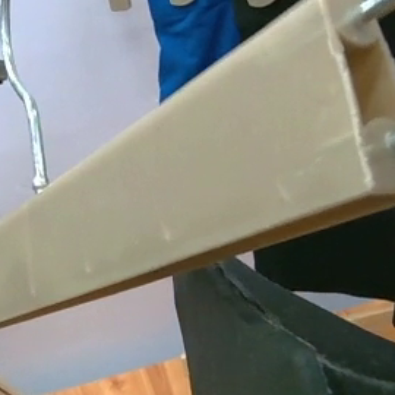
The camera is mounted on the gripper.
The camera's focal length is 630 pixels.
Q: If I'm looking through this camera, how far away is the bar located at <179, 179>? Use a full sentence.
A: The distance from the camera to the bar located at <179, 179> is 97 mm.
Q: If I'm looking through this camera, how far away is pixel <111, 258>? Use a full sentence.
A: The distance from the camera to pixel <111, 258> is 112 mm.
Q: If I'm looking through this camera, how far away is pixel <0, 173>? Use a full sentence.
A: The distance from the camera to pixel <0, 173> is 724 mm.
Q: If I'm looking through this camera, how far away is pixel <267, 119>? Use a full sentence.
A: The distance from the camera to pixel <267, 119> is 83 mm.
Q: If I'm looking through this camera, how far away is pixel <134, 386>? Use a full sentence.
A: The distance from the camera to pixel <134, 386> is 763 mm.
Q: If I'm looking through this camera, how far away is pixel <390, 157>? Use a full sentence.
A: The distance from the camera to pixel <390, 157> is 73 mm.
